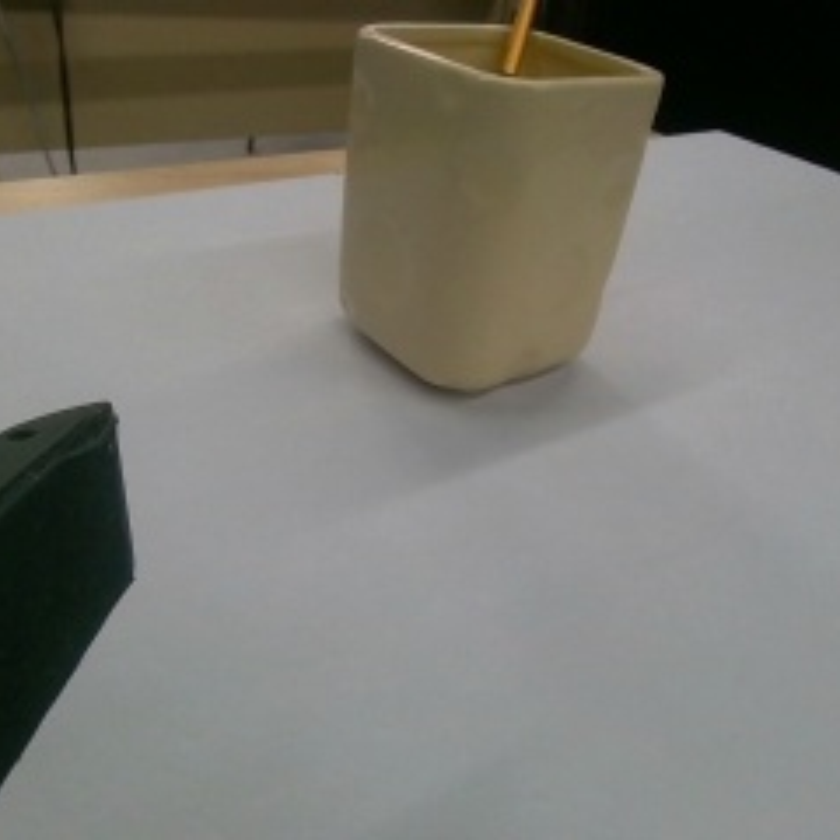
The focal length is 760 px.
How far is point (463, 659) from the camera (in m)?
0.189
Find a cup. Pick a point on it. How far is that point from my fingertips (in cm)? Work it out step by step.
Where the fingertips would meet: pixel (491, 433), depth ≈ 11.2 cm
Cup: pixel (491, 159), depth ≈ 22.3 cm
Forward = object depth - fingertip depth = 22.3 - 11.2 = 11.1 cm
Right of the fingertips ≈ 1.0 cm
Down from the fingertips ≈ -7.9 cm
Distance = √(forward² + right² + down²) = √(11.1² + 1.0² + (-7.9)²) = 13.7 cm
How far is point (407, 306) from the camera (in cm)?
26.8
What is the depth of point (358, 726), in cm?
17.1
